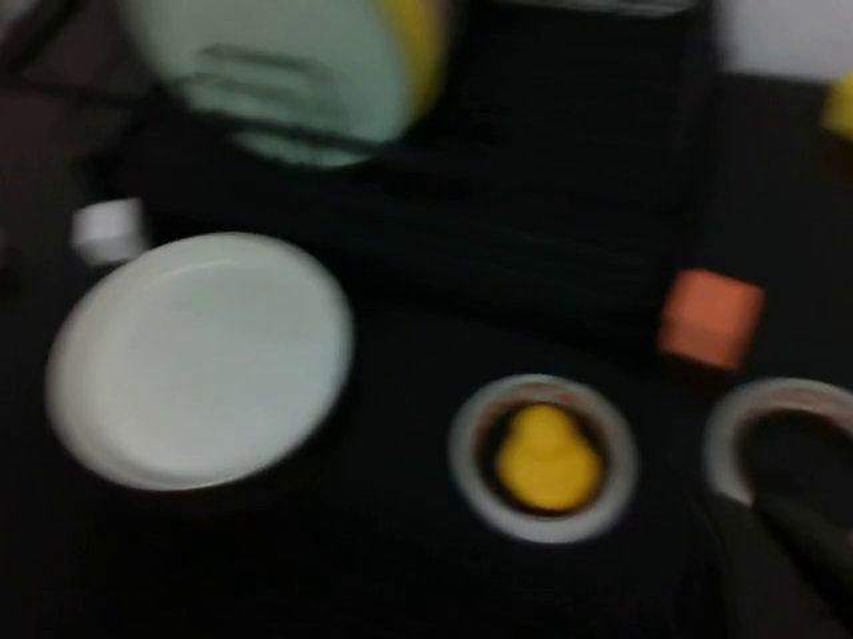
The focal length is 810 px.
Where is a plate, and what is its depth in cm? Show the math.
Pixel: (201, 357)
Opposite edges: (64, 446), (338, 286)
Size in the image = √((338 - 64)² + (446 - 286)²) = 317 px
True size ≈ 19.8 cm
Depth = focal length · true size / size in the image = 810 · 19.8 / 317 = 50.6 cm
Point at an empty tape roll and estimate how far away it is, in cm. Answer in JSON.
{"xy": [780, 431], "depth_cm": 43.2}
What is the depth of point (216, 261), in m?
0.56
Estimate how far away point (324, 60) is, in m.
0.54
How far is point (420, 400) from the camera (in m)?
0.49
